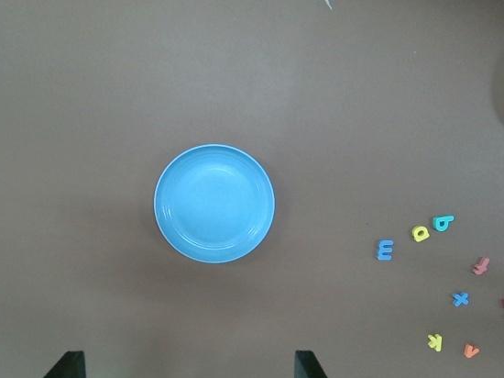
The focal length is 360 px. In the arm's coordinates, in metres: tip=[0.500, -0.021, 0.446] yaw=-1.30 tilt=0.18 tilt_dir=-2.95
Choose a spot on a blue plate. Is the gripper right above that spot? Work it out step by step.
Blue plate: pixel (213, 197)
Where the gripper would land: (210, 191)
Error right in the picture ≈ 0.005 m
Error up in the picture ≈ -0.011 m
Picture right, in the arm's axes = (cos(yaw), sin(yaw)) = (cos(-1.30), sin(-1.30)) = (0.267, -0.964)
Picture up, in the arm's axes = (-sin(yaw), cos(yaw)) = (0.964, 0.267)
Move = error right × picture right + error up × picture up = 0.005 × (0.267, -0.964) + (-0.011) × (0.964, 0.267) = (-0.009, -0.008) m
Goal = tip + move = (0.500, -0.021) + (-0.009, -0.008) = (0.491, -0.029) m
Distance to move = √((-0.009)² + (-0.008)²) = 0.012 m
Lined up (within 0.02 m)? 0.012 < 0.02, so yes
